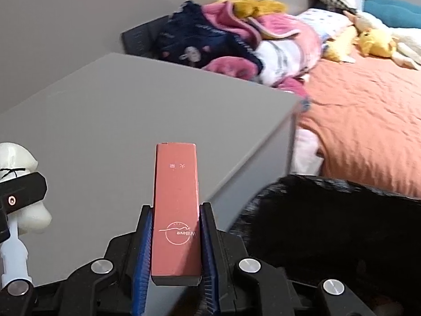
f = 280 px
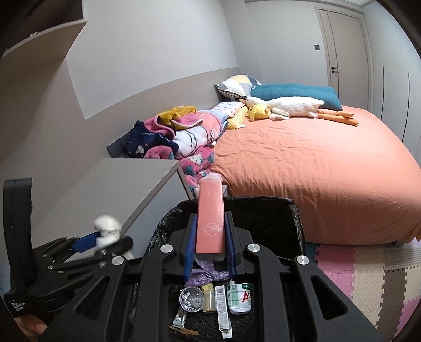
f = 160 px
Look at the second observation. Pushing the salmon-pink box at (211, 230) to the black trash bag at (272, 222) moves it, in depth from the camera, farther
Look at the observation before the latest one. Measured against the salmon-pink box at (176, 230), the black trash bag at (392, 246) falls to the right in the image.
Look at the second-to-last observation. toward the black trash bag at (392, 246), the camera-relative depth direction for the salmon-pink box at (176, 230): farther
